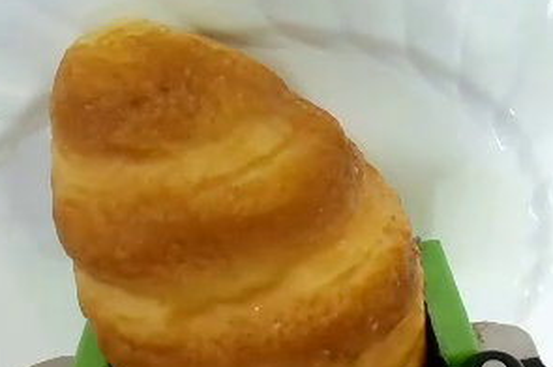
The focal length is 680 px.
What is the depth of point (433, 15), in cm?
11.5
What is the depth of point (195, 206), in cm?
9.4
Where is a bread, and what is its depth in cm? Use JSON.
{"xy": [237, 291], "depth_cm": 9.6}
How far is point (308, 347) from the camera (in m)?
0.097
